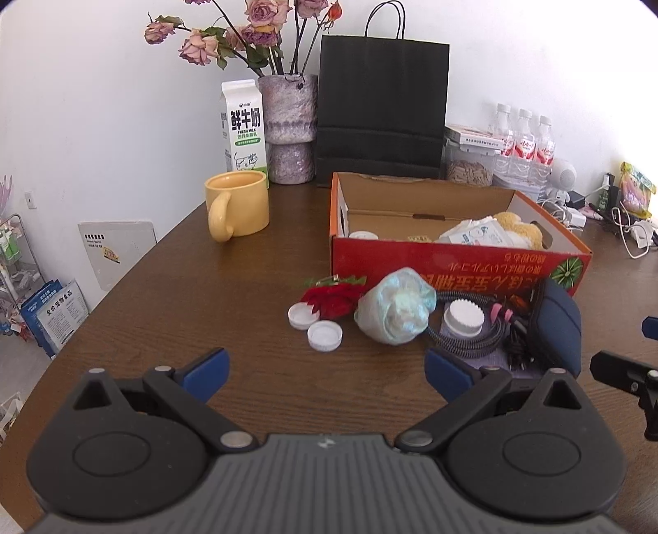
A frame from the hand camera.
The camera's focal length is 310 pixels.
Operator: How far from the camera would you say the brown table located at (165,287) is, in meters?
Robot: 0.332m
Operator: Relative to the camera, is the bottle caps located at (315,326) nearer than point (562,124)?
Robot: Yes
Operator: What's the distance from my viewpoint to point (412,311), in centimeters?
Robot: 23.5cm
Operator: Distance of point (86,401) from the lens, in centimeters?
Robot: 6.5cm
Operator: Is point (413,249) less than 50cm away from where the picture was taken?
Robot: Yes
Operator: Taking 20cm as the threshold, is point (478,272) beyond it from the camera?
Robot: Yes
